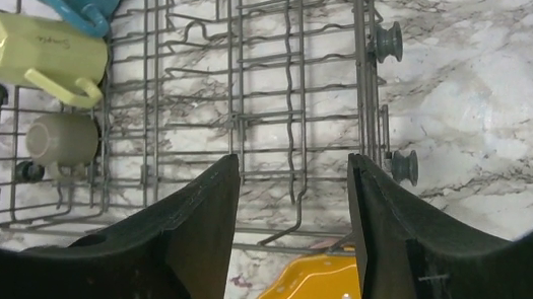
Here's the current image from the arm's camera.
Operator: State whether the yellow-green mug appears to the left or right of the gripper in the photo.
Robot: left
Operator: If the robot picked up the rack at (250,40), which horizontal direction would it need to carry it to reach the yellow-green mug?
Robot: left
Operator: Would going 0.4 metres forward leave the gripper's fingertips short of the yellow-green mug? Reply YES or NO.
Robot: NO
